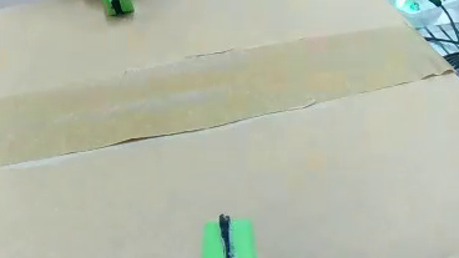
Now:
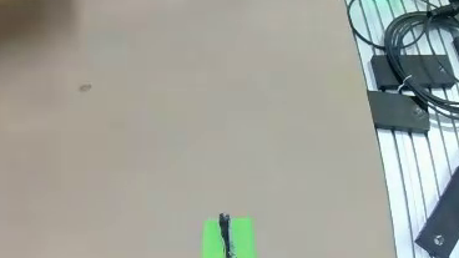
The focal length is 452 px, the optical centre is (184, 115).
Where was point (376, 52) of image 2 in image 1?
hidden
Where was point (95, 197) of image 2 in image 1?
out of view
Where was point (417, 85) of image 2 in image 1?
out of view
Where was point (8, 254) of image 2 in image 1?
out of view
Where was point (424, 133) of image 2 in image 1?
out of view
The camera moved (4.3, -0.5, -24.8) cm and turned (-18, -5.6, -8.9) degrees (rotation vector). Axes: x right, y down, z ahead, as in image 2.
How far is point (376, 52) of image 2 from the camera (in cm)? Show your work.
Same point in image 1: hidden, so can't triangulate
Estimated depth ≈ 73.4 cm
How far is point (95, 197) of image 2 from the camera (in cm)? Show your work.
Same point in image 1: out of view, so can't triangulate
Estimated depth ≈ 49.8 cm
